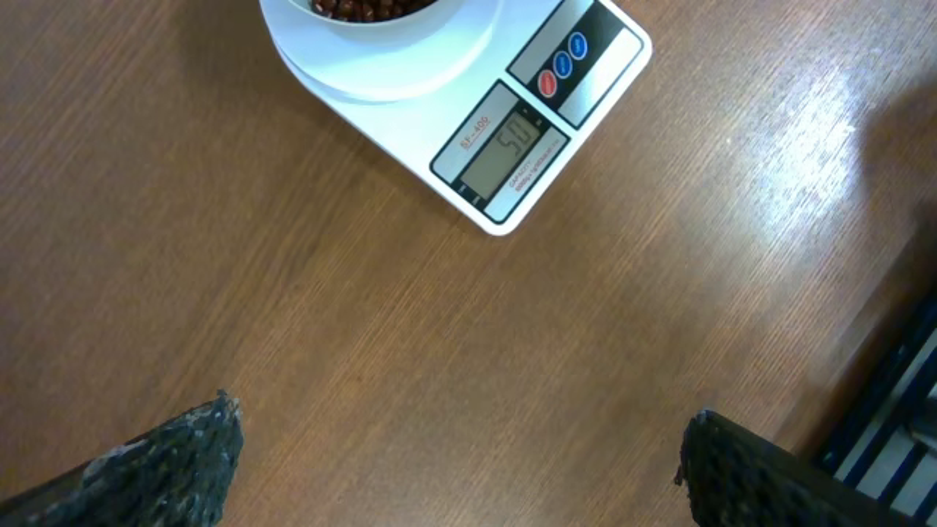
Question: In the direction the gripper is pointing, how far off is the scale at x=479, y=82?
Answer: 0.227 meters

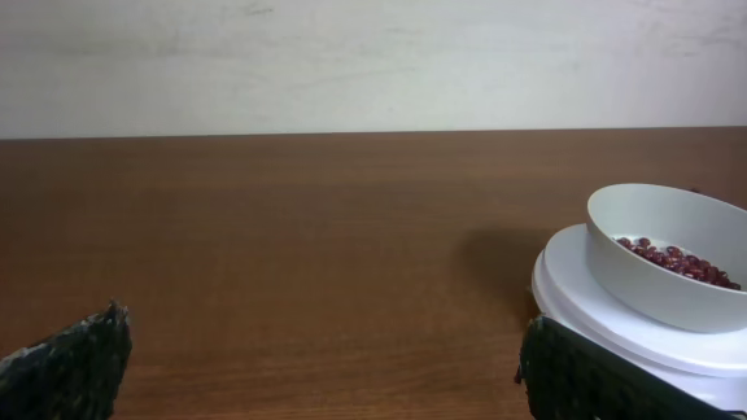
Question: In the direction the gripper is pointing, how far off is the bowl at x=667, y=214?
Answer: 0.213 meters

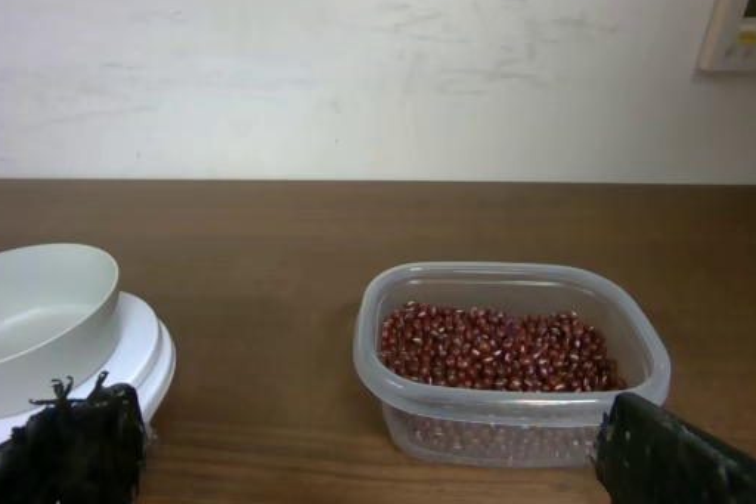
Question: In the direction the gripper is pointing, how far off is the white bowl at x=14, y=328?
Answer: 0.185 meters

